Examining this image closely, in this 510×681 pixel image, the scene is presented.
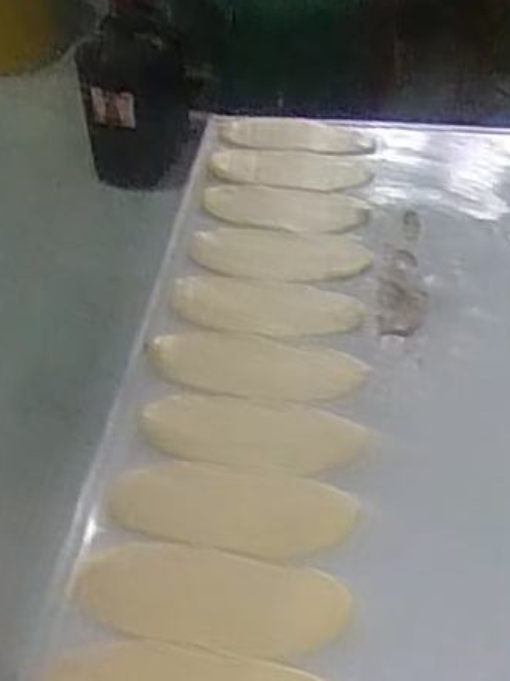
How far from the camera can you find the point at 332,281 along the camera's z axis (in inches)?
35.26

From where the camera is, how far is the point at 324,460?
28.22 inches

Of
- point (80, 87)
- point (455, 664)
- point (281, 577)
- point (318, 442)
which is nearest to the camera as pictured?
point (455, 664)

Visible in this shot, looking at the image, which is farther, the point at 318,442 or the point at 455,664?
the point at 318,442

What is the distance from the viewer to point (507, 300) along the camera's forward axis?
863mm

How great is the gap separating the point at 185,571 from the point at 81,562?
7.4 centimetres

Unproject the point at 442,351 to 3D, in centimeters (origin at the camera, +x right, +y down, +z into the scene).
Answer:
(17.0, 1.0, 81.0)

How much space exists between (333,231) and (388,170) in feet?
0.458

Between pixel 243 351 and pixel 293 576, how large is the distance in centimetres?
24.4

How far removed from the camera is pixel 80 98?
7.828ft

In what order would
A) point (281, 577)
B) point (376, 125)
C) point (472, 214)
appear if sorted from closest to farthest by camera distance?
point (281, 577) < point (472, 214) < point (376, 125)

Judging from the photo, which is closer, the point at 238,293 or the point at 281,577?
the point at 281,577

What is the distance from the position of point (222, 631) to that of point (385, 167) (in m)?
0.617

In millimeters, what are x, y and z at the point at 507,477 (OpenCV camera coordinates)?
(195, 105, 681)

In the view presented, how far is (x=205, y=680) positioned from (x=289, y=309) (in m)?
0.386

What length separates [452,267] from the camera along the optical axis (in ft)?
2.992

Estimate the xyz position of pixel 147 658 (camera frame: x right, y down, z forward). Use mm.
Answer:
(-71, 210, 593)

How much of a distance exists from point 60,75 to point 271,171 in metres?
1.535

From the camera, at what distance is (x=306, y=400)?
76.9 cm

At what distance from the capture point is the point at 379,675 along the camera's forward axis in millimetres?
579

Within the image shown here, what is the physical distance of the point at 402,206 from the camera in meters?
0.988

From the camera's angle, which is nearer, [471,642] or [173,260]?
[471,642]

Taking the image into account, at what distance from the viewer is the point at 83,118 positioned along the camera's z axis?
2405mm
